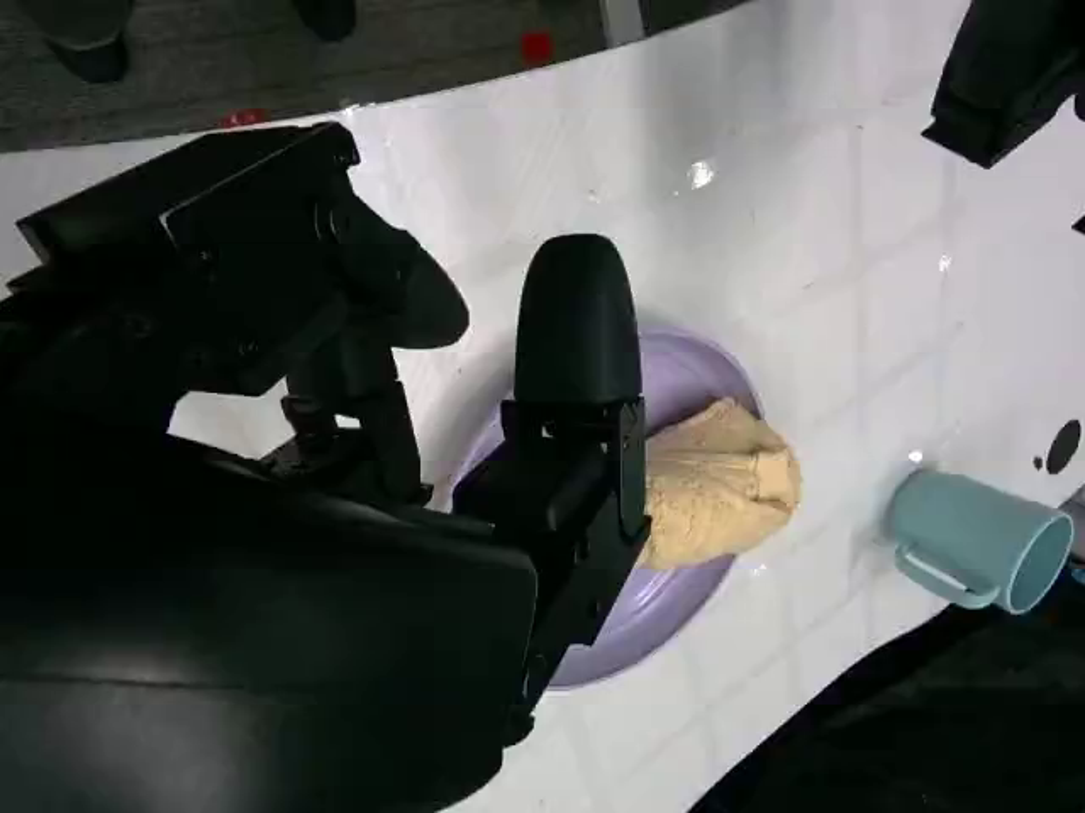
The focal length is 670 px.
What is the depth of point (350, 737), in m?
0.063
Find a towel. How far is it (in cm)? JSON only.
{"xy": [724, 481], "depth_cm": 34.0}
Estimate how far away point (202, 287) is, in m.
0.078
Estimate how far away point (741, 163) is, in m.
0.350
